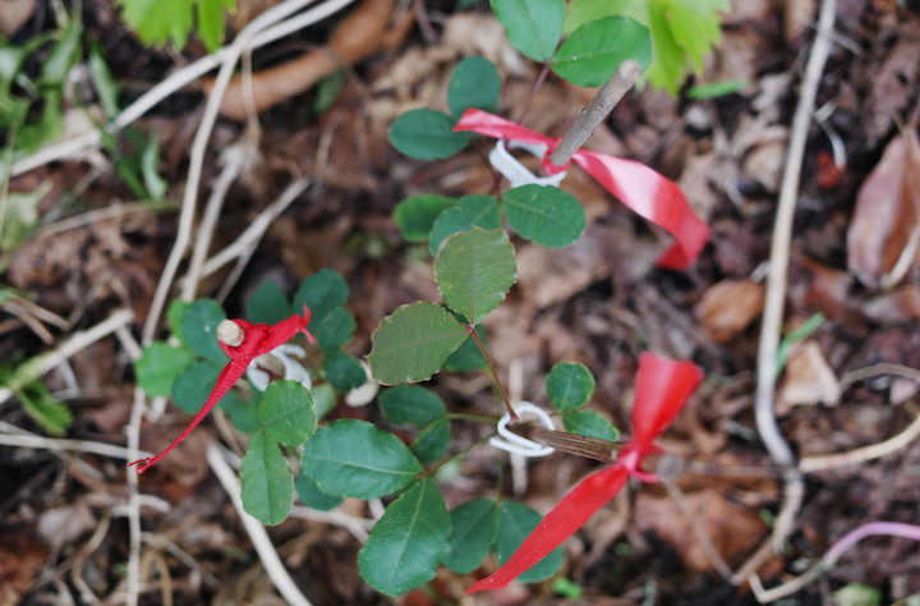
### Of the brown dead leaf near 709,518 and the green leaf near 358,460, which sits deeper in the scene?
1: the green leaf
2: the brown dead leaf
2

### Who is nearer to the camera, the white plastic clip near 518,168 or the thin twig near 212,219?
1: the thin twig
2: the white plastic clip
2

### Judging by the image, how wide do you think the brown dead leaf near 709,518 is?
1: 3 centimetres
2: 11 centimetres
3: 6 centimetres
1

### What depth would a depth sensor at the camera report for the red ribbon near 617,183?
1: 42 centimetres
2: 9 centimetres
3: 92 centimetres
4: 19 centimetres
4

